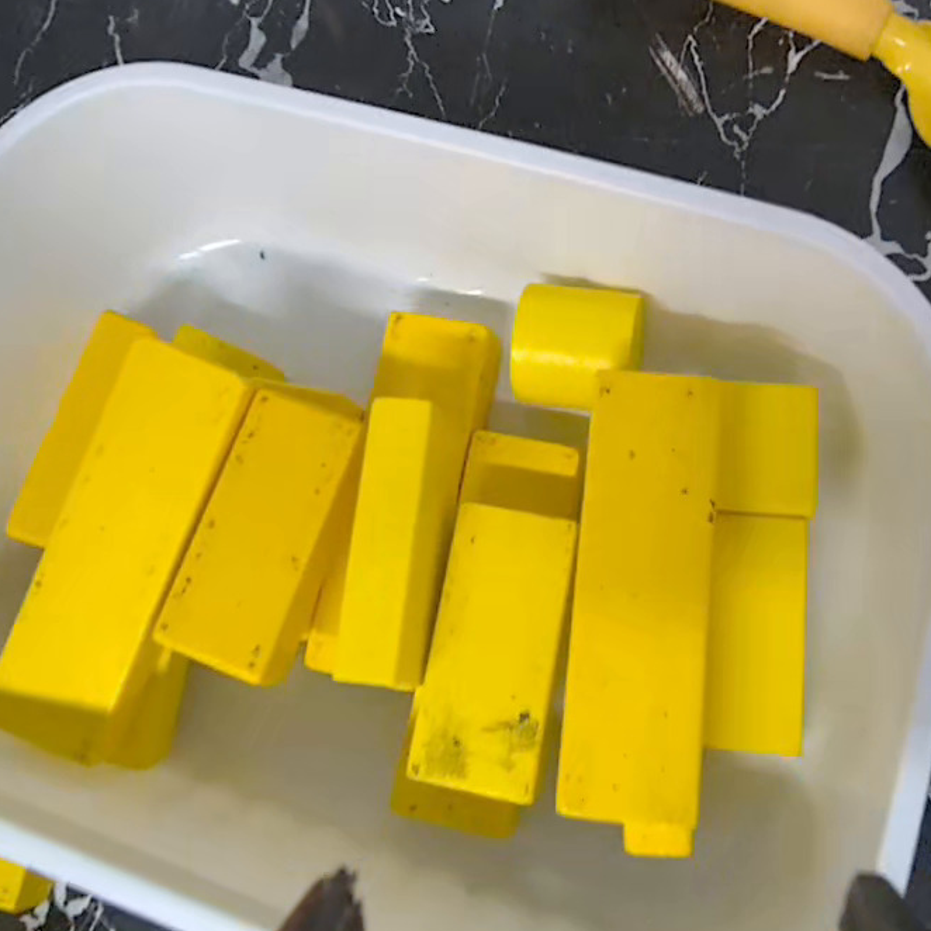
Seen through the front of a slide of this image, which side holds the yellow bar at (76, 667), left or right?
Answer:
left
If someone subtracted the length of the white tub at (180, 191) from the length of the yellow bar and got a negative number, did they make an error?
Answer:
no
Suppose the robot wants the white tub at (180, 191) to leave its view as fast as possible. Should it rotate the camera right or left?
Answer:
right
